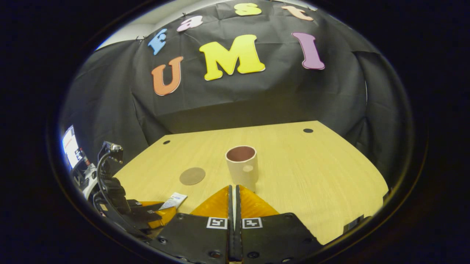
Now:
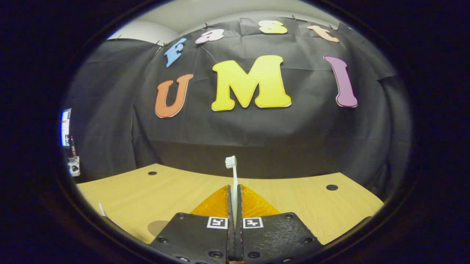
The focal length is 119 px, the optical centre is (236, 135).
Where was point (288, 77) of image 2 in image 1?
[261, 50]
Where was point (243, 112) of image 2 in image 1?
[229, 78]
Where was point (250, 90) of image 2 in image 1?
[233, 62]
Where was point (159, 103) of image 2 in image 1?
[157, 85]
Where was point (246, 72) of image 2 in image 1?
[228, 49]
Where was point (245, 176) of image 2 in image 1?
[239, 125]
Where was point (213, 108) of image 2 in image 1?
[206, 79]
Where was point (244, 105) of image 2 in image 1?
[230, 73]
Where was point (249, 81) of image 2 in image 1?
[231, 55]
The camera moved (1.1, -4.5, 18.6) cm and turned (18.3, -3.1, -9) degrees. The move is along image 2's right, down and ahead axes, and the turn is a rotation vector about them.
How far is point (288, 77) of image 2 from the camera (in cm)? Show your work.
Match in image 1: (261, 50)
Lens distortion: too large to triangulate
Estimated depth ≈ 43.6 cm
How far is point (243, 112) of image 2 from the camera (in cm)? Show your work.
Match in image 1: (229, 78)
Lens distortion: too large to triangulate
Estimated depth ≈ 50.8 cm
